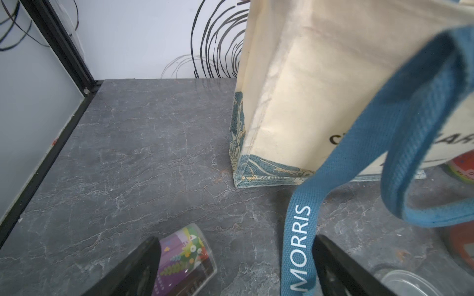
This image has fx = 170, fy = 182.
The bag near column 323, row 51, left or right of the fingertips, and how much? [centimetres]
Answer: right: 5
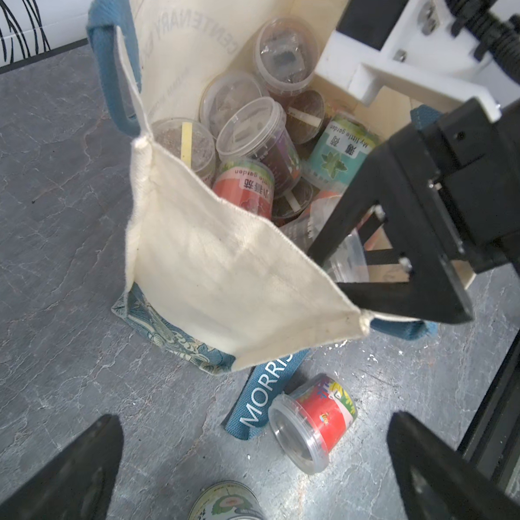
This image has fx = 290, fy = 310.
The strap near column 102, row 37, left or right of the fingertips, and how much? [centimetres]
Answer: left: 7
